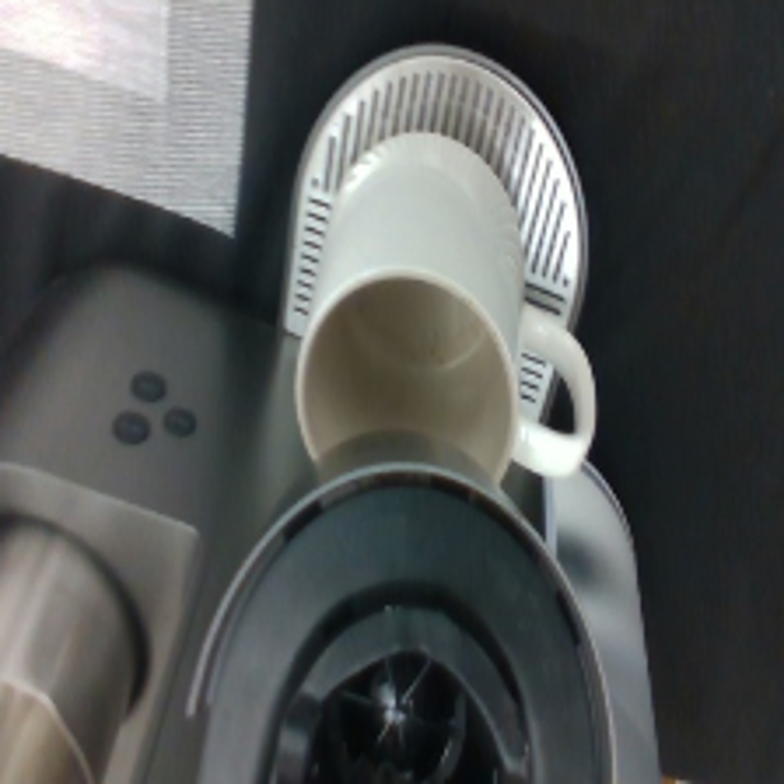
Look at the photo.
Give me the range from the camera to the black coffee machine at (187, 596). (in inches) 14.4 inches.
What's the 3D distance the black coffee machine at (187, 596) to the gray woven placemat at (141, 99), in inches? The distance is about 7.2 inches.
